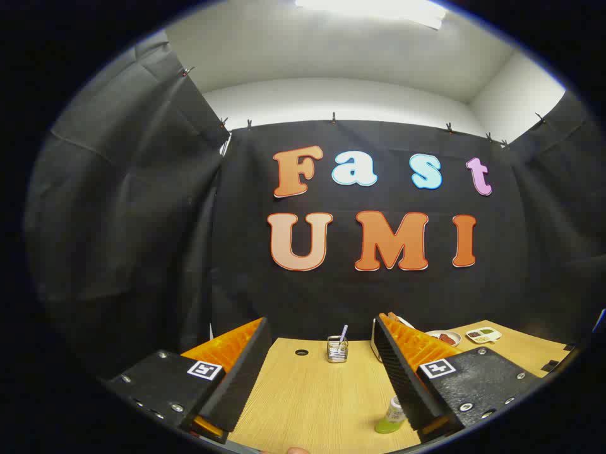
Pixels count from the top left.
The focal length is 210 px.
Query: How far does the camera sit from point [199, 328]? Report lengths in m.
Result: Close to 0.724 m.
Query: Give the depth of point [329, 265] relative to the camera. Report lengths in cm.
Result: Somewhere near 84.5 cm.
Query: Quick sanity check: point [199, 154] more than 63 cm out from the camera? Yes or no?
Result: yes
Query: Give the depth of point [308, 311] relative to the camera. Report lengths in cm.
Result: Around 81.9 cm.
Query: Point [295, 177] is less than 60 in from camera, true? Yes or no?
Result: yes
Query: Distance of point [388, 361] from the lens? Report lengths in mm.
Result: I'd estimate 92 mm.
